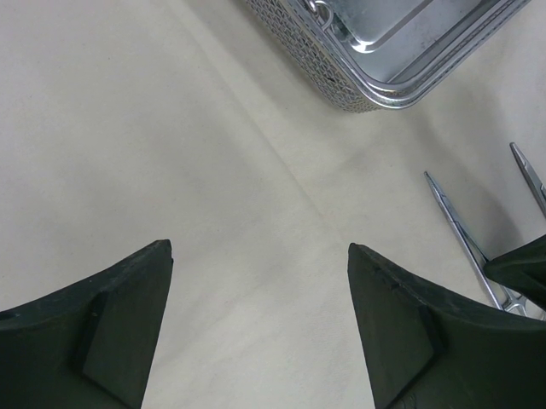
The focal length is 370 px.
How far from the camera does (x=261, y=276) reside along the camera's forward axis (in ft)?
0.88

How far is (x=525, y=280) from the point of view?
0.26 m

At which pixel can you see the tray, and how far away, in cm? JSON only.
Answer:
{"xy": [380, 68], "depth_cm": 27.3}

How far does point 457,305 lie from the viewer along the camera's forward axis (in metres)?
0.08

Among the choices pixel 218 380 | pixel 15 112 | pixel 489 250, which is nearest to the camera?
pixel 15 112

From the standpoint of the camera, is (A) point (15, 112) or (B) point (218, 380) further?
(B) point (218, 380)

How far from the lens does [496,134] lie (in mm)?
292

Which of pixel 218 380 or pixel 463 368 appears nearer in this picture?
pixel 463 368

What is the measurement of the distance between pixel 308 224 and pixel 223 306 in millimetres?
86

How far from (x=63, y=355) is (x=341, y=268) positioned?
0.752 ft

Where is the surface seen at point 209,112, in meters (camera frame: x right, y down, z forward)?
(-0.045, -0.065, 0.258)

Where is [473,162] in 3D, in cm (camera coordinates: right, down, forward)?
(15.6, -3.3, 29.0)

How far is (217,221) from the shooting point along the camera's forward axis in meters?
0.26

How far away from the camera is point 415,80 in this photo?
0.22m

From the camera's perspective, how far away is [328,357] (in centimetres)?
28.0

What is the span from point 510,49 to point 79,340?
34.5cm

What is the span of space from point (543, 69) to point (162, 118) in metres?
0.30

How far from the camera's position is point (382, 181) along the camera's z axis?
0.28 meters
